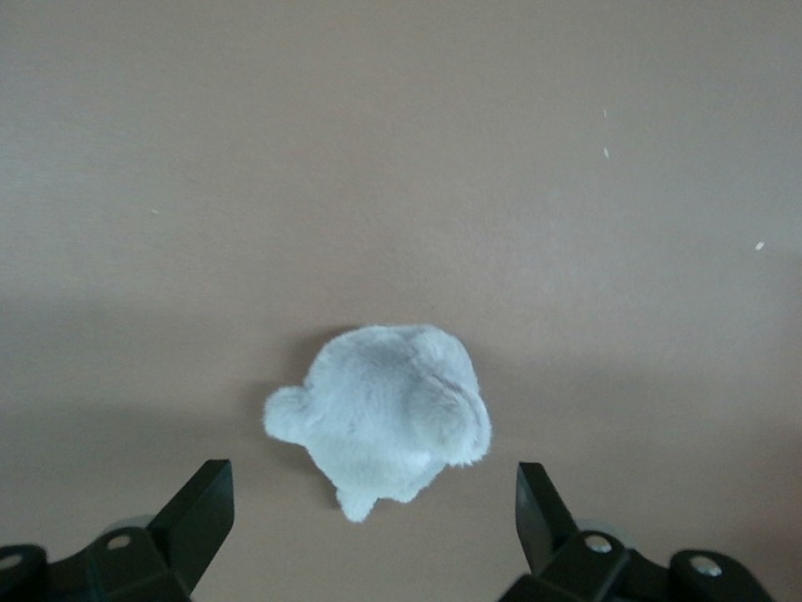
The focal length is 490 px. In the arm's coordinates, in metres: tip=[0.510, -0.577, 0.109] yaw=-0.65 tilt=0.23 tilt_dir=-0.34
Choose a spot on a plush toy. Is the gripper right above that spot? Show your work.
Plush toy: at (385, 410)
Spot straight below the gripper: (357, 446)
Error right in the picture ≈ 0.011 m
Error up in the picture ≈ 0.016 m
Picture right, in the arm's axes = (cos(yaw), sin(yaw)) = (cos(-0.65), sin(-0.65)) = (0.796, -0.605)
Picture up, in the arm's axes = (-sin(yaw), cos(yaw)) = (0.605, 0.796)
Move = error right * picture right + error up * picture up = 0.011 * (0.796, -0.605) + 0.016 * (0.605, 0.796) = (0.018, 0.006) m
Target = tip + move = (0.510, -0.577) + (0.018, 0.006) = (0.528, -0.571) m
Distance to move = sqrt(0.018^2 + 0.006^2) = 0.019 m
Lined up (within 0.02 m)? 0.019 < 0.02, so yes
